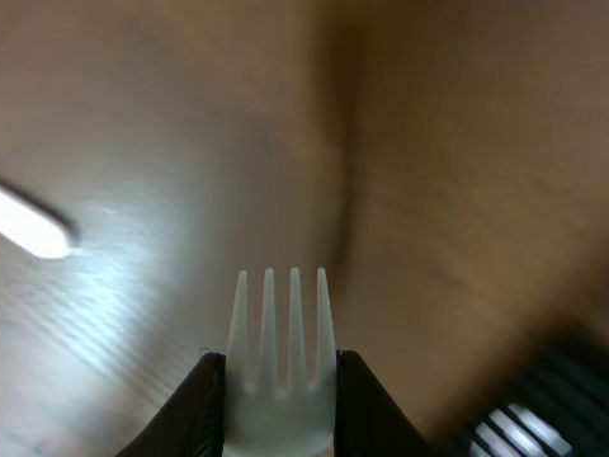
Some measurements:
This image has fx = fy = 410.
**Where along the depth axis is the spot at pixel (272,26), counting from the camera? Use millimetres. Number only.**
207

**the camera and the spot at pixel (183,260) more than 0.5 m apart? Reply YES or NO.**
NO

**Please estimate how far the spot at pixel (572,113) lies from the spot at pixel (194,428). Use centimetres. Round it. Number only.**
26

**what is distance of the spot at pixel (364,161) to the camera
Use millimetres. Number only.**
233

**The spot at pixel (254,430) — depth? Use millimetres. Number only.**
90

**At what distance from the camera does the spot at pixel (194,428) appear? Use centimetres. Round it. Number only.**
6

